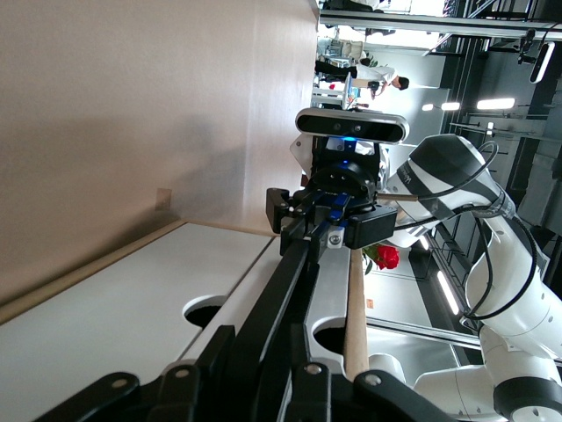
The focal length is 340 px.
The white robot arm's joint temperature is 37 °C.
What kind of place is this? An indoor robotics lab or workshop
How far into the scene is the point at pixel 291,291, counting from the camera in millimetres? 190 mm
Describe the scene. The view is turned on its side and shows a white robot arm with black cables and a dark gripper that has a camera mounted on it. White panels with round dark holes and a large tan surface fill the left side, and something red and green shows behind the gripper. In the background, a person stands in a bright room with ceiling lights.
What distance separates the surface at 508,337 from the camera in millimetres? 563 mm
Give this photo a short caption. Sideways view of a white robot arm and black gripper
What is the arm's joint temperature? The white robot arm's joint temperature is 37 °C.
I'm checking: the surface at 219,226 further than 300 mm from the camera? yes
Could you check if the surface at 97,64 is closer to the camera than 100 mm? no
